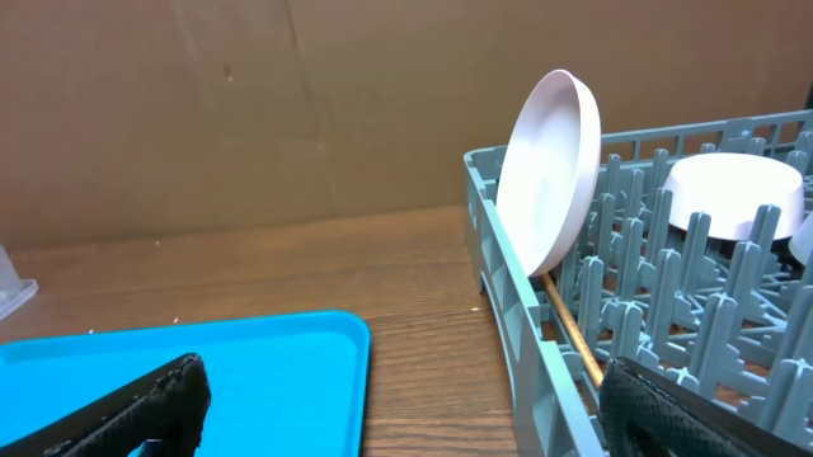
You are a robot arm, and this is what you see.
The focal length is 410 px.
Operator: Relative to my gripper, is the thin wooden chopstick @ column 572, row 335 on the left or the right? Tell me briefly.
Robot: Looks like right.
Operator: If I'm looking through this camera, how far away is the thin wooden chopstick @ column 572, row 335? Tell me briefly.
Robot: About 30.8 cm from the camera.
